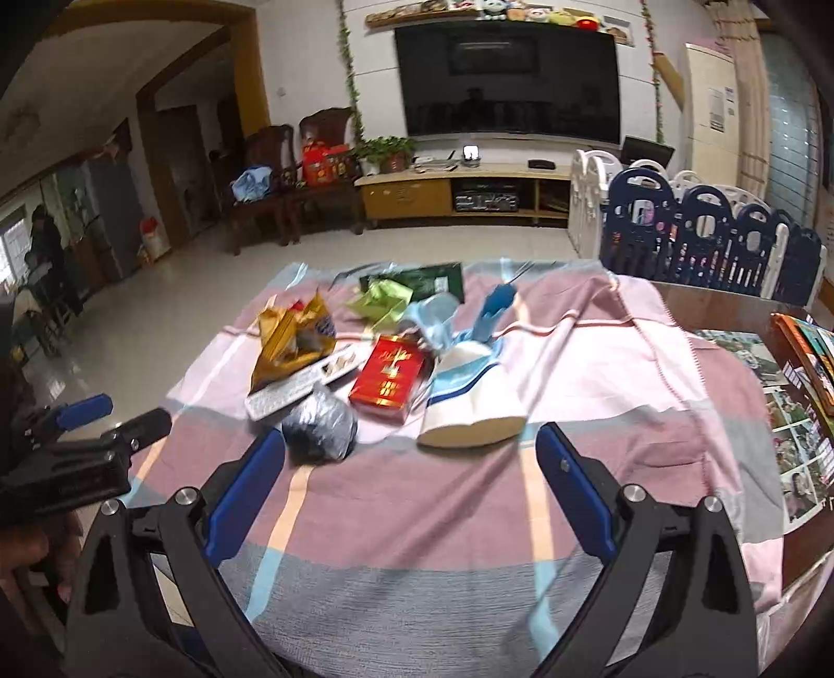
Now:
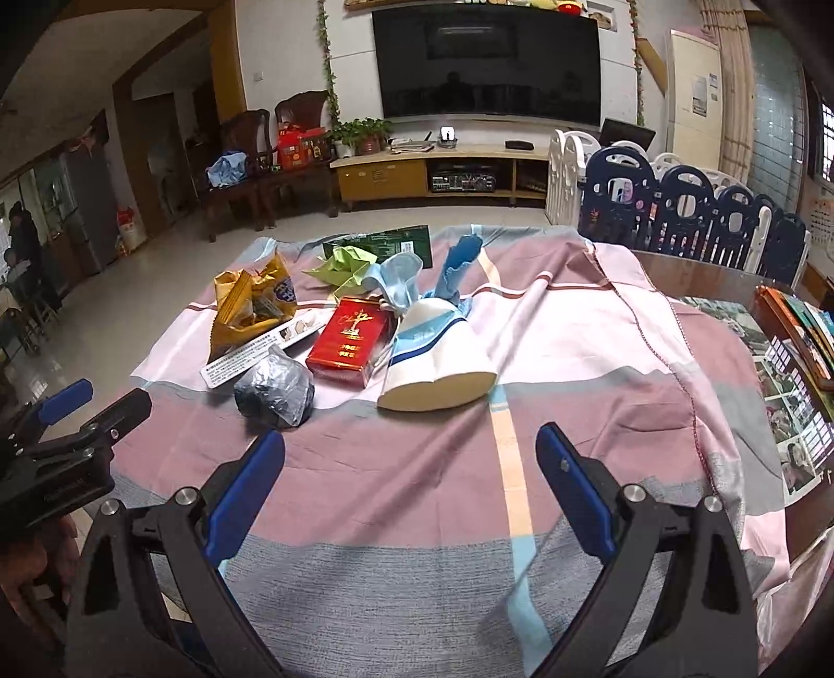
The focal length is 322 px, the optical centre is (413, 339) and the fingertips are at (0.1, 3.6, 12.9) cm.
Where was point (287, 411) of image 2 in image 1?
[333, 446]
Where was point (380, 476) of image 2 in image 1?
[418, 507]
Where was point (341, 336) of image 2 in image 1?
[381, 374]
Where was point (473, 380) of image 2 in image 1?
[507, 423]
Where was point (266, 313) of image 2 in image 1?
[307, 347]
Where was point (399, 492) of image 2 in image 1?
[436, 522]
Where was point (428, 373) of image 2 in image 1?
[466, 416]
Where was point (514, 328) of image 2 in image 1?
[543, 368]
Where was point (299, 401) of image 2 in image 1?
[344, 436]
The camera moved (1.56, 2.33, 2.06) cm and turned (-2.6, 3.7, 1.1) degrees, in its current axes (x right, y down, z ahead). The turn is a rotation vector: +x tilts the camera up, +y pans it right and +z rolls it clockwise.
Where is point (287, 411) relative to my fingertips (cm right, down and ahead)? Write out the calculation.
In image 1: (333, 446)
Lens distortion: too large to triangulate
Depth ≈ 22.8 cm
Right of the camera ≈ -9.5 cm
Down from the camera ≈ 5.5 cm
Offset = (right, down, depth) − fingertips = (-9.5, 5.5, 22.8) − (0.1, 3.6, 12.9) = (-9.6, 1.9, 9.9) cm
Would closing now pinch that exact spot? no
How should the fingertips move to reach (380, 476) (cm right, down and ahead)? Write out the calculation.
In image 1: (418, 507)
Lens distortion: too large to triangulate
Depth ≈ 20.3 cm
Right of the camera ≈ -2.2 cm
Down from the camera ≈ 9.3 cm
Offset = (right, down, depth) − fingertips = (-2.2, 9.3, 20.3) − (0.1, 3.6, 12.9) = (-2.3, 5.7, 7.4) cm
Would closing now pinch that exact spot? no
